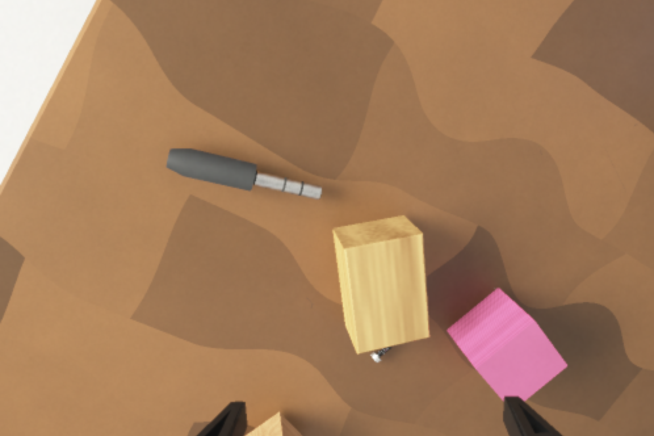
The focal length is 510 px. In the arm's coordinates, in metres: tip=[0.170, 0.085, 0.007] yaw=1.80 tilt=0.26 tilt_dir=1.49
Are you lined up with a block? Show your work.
Block: at (382, 283)
Spot straight below the gripper: (321, 274)
Error right in the picture ≈ 0.023 m
Error up in the picture ≈ 0.005 m
Picture right, in the arm's axes = (cos(yaw), sin(yaw)) = (cos(1.80), sin(1.80)) = (-0.227, 0.974)
Picture up, in the arm's axes = (-sin(yaw), cos(yaw)) = (-0.974, -0.227)
Move = error right × picture right + error up × picture up = 0.023 × (-0.227, 0.974) + 0.005 × (-0.974, -0.227) = (-0.010, 0.021) m
New position = tip + move = (0.170, 0.085) + (-0.010, 0.021) = (0.160, 0.106) m
Distance to move = √((-0.010)² + 0.021²) = 0.023 m
Lined up (within 0.02 m)? 0.023 ≥ 0.02, so no
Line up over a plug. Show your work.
Plug: at (234, 172)
Spot straight below the gripper: (321, 274)
Error right in the picture ≈ -0.035 m
Error up in the picture ≈ 0.055 m
Picture right, in the arm's axes = (cos(yaw), sin(yaw)) = (cos(1.80), sin(1.80)) = (-0.227, 0.974)
Picture up, in the arm's axes = (-sin(yaw), cos(yaw)) = (-0.974, -0.227)
Move = error right × picture right + error up × picture up = -0.035 × (-0.227, 0.974) + 0.055 × (-0.974, -0.227) = (-0.046, -0.047) m
New position = tip + move = (0.170, 0.085) + (-0.046, -0.047) = (0.124, 0.038) m
Distance to move = √((-0.046)² + (-0.047)²) = 0.066 m
Lined up before the move (within 0.02 m)? 0.066 ≥ 0.02, so no
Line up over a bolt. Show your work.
Bolt: at (380, 353)
Spot straight below the gripper: (321, 274)
Error right in the picture ≈ 0.027 m
Error up in the picture ≈ -0.046 m
Picture right, in the arm's axes = (cos(yaw), sin(yaw)) = (cos(1.80), sin(1.80)) = (-0.227, 0.974)
Picture up, in the arm's axes = (-sin(yaw), cos(yaw)) = (-0.974, -0.227)
Move = error right × picture right + error up × picture up = 0.027 × (-0.227, 0.974) + (-0.046) × (-0.974, -0.227) = (0.039, 0.037) m
New position = tip + move = (0.170, 0.085) + (0.039, 0.037) = (0.209, 0.122) m
Distance to move = √(0.039² + 0.037²) = 0.054 m
Lined up before the move (within 0.02 m)? 0.054 ≥ 0.02, so no
